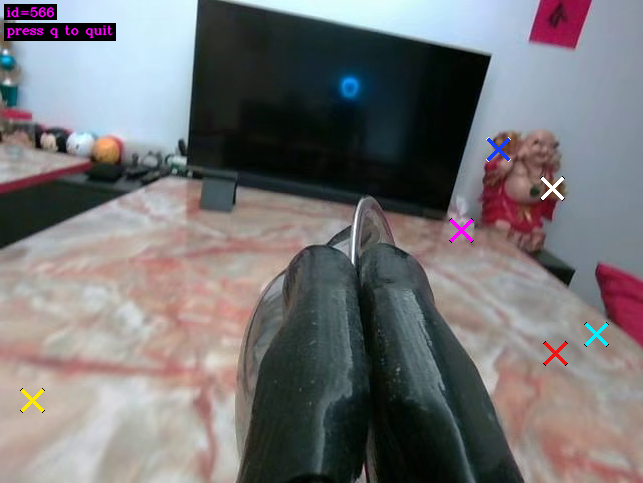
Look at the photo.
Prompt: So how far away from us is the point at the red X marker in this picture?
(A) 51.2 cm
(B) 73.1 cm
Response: A

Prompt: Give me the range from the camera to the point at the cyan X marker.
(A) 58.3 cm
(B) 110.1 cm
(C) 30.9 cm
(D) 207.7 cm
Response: A

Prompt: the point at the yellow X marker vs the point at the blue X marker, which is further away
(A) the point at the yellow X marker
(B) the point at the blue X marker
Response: B

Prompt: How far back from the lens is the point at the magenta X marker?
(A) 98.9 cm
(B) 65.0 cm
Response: A

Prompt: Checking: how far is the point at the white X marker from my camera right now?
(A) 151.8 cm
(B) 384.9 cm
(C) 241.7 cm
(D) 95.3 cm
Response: A

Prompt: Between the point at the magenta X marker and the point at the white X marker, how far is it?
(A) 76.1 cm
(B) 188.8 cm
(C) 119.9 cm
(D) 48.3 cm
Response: A

